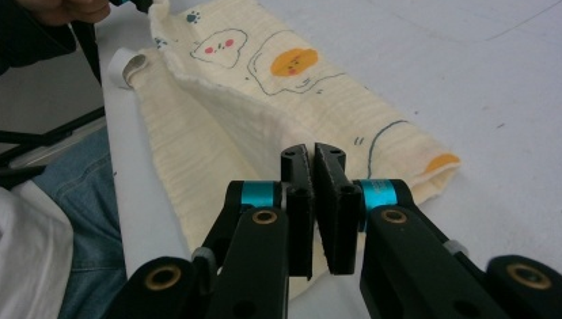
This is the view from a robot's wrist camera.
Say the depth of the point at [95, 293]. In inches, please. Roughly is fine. It's about 11 in away.
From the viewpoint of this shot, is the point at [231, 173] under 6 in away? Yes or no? no
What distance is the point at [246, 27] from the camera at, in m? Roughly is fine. The point at [246, 27] sits about 0.29 m away.
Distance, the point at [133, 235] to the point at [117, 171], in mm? That's roughly 65 mm.
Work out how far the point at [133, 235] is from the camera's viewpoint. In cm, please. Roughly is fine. It's roughly 18 cm from the lens.
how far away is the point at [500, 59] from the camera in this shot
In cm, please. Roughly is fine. About 19 cm.
